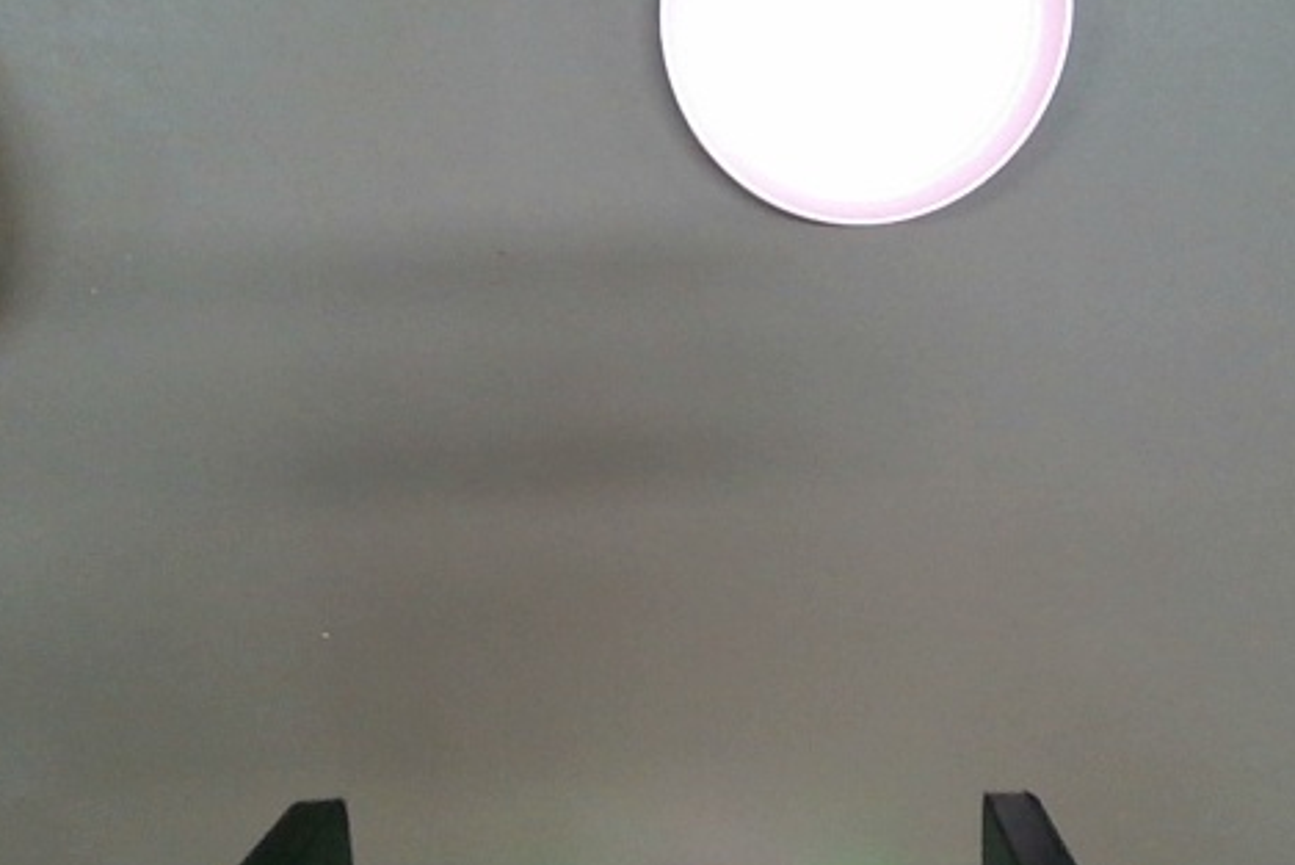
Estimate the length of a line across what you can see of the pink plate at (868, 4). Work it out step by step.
Actual size ≈ 19.7 cm
Edges: (661, 6), (1072, 6)
Size in pixels = 1072 - 661 = 411 px
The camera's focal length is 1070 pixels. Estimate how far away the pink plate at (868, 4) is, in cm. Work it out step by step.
Depth = focal length × actual size / size in pixels = 1070 × 19.7 / 411 = 51.3 cm
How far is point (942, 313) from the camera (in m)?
0.574
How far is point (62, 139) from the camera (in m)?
0.565
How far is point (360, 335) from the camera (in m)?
0.592
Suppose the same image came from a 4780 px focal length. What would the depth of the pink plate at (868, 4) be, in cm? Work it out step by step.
Depth = focal length × actual size / size in pixels = 4780 × 19.7 / 411 = 229.1 cm
